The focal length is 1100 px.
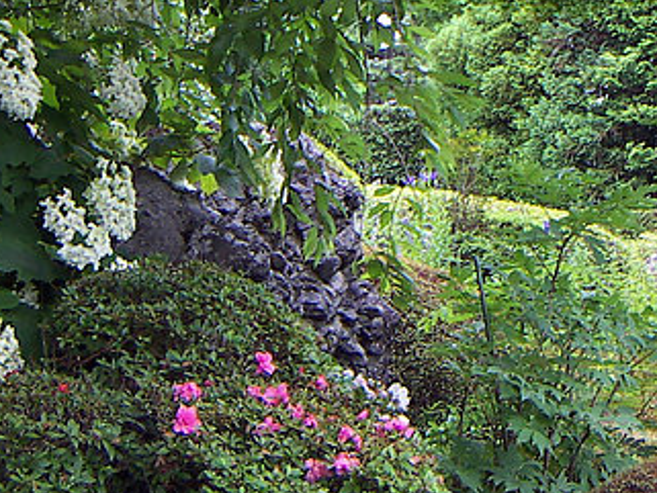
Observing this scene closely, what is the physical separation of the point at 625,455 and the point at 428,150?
1161 mm

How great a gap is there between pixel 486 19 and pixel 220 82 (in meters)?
18.6

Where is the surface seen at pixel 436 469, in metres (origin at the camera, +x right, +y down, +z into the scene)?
(0.29, 0.59, 2.91)

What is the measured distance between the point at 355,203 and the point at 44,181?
1.57 meters

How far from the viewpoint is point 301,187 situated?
13.7 feet

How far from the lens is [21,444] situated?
7.69 ft

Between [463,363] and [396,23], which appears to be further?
[463,363]

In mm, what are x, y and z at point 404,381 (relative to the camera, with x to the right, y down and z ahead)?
(290, 510, 4174)

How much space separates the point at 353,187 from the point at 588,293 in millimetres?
1348

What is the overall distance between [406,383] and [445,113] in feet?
5.81

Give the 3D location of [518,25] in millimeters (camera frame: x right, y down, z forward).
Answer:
(3597, -4171, 20385)

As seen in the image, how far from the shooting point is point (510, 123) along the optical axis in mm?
20824

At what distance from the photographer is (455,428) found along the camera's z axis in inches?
125

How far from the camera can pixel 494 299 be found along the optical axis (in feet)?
10.9

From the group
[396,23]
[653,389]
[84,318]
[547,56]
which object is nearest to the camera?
[396,23]

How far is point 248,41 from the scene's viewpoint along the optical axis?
2.50 metres

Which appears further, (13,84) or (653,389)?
(653,389)

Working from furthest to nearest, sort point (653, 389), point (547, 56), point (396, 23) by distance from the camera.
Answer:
point (547, 56), point (653, 389), point (396, 23)

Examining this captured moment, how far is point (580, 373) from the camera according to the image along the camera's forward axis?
3.20 m

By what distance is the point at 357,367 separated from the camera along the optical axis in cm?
399

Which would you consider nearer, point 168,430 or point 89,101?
point 168,430

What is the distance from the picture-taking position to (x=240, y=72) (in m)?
2.56

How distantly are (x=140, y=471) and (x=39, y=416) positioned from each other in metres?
0.25
